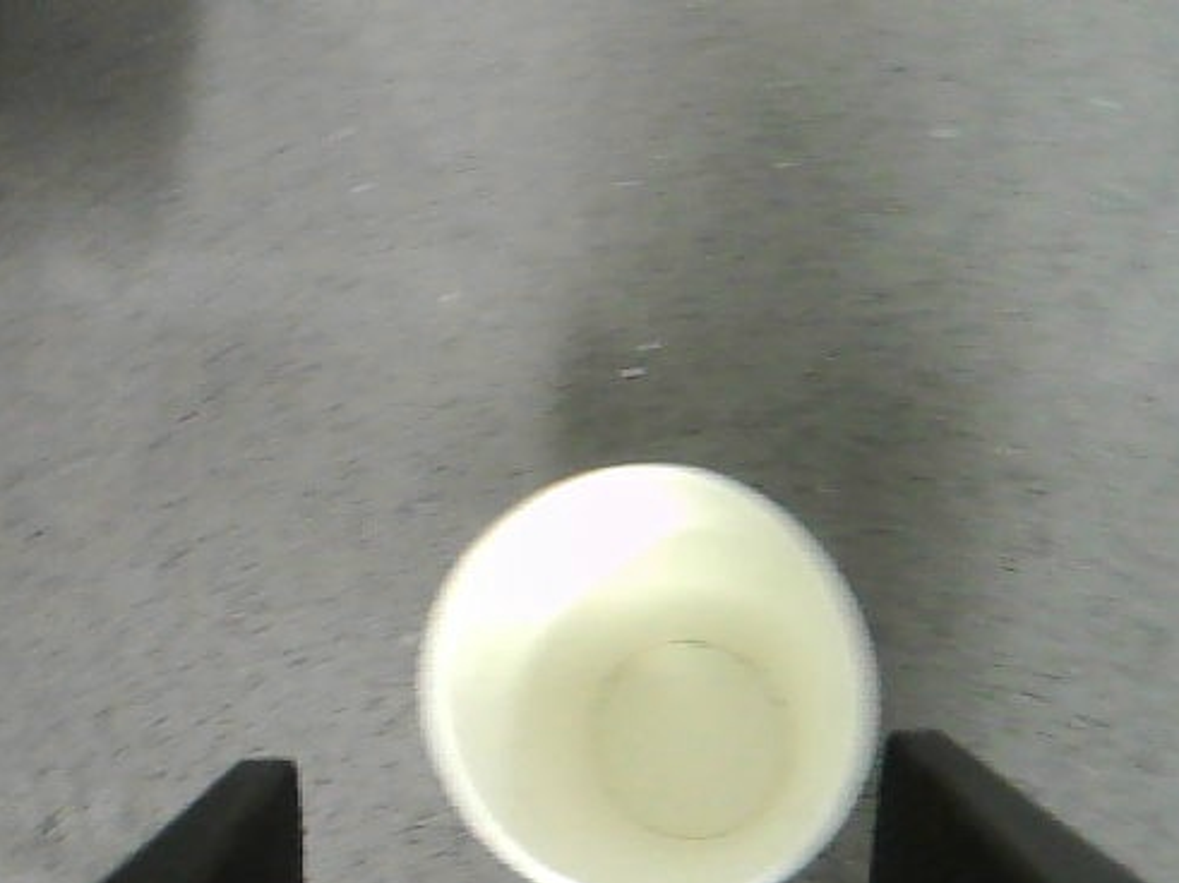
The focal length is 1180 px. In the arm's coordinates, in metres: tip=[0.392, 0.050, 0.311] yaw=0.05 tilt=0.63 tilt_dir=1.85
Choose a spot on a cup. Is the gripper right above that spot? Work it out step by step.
Cup: at (649, 709)
Going straight down, the gripper lands at: (695, 814)
Gap right in the image ≈ -0.013 m
Gap up in the image ≈ 0.031 m
Image right, in the arm's axes = (cos(yaw), sin(yaw)) = (cos(0.05), sin(0.05)) = (0.999, 0.050)
Image up, in the arm's axes = (-sin(yaw), cos(yaw)) = (-0.050, 0.999)
Move = gap right · image right + gap up · image up = -0.013 · (0.999, 0.050) + 0.031 · (-0.050, 0.999) = (-0.015, 0.030) m
Goal = tip + move = (0.392, 0.050) + (-0.015, 0.030) = (0.377, 0.080) m
Distance to move = √((-0.015)² + 0.030²) = 0.034 m
Lined up (within 0.02 m)? 0.034 ≥ 0.02, so no
